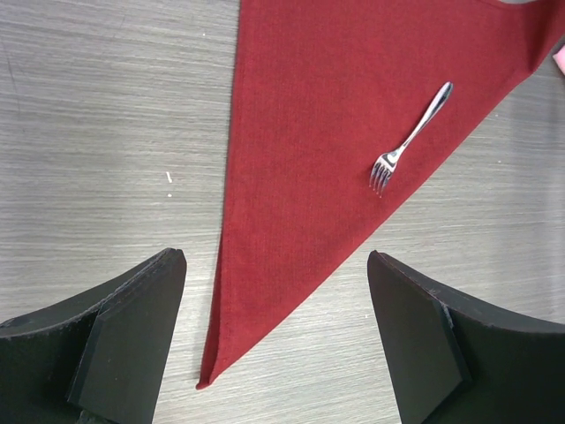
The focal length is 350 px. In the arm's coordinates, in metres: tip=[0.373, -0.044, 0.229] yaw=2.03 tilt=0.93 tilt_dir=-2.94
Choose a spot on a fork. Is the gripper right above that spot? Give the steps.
Fork: pixel (385, 165)
Going straight down, the gripper lands at: (209, 233)
Gap right in the image ≈ 0.206 m
Gap up in the image ≈ 0.078 m
Image right, in the arm's axes = (cos(yaw), sin(yaw)) = (cos(2.03), sin(2.03)) = (-0.443, 0.896)
Image up, in the arm's axes = (-sin(yaw), cos(yaw)) = (-0.896, -0.443)
Move = gap right * image right + gap up * image up = 0.206 * (-0.443, 0.896) + 0.078 * (-0.896, -0.443) = (-0.161, 0.150) m
New position = tip + move = (0.373, -0.044) + (-0.161, 0.150) = (0.212, 0.106) m
Distance to move = sqrt((-0.161)^2 + 0.150^2) = 0.220 m
Lined up (within 0.02 m)? 0.220 >= 0.02, so no
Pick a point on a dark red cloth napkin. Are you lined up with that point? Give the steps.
Dark red cloth napkin: pixel (338, 77)
Going straight down, the gripper lands at: (209, 233)
Gap right in the image ≈ 0.143 m
Gap up in the image ≈ 0.175 m
Image right, in the arm's axes = (cos(yaw), sin(yaw)) = (cos(2.03), sin(2.03)) = (-0.443, 0.896)
Image up, in the arm's axes = (-sin(yaw), cos(yaw)) = (-0.896, -0.443)
Move = gap right * image right + gap up * image up = 0.143 * (-0.443, 0.896) + 0.175 * (-0.896, -0.443) = (-0.220, 0.051) m
New position = tip + move = (0.373, -0.044) + (-0.220, 0.051) = (0.153, 0.007) m
Distance to move = sqrt((-0.220)^2 + 0.051^2) = 0.226 m
Lined up (within 0.02 m)? 0.226 >= 0.02, so no
